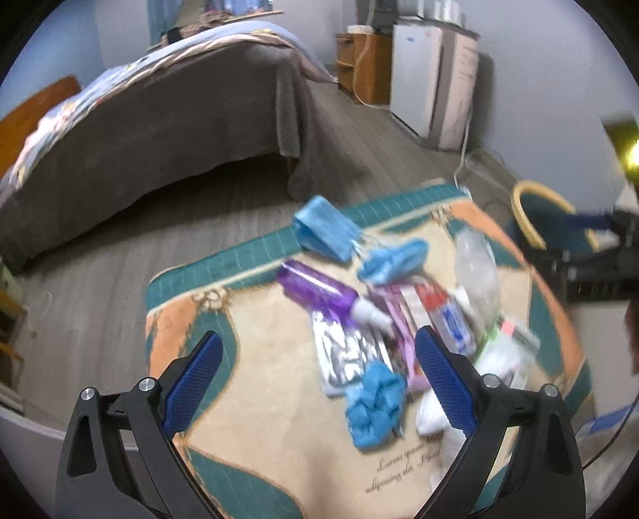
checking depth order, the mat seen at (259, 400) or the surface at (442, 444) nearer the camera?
the surface at (442, 444)
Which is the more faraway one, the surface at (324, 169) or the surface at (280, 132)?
the surface at (324, 169)
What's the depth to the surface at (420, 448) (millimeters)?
163 millimeters
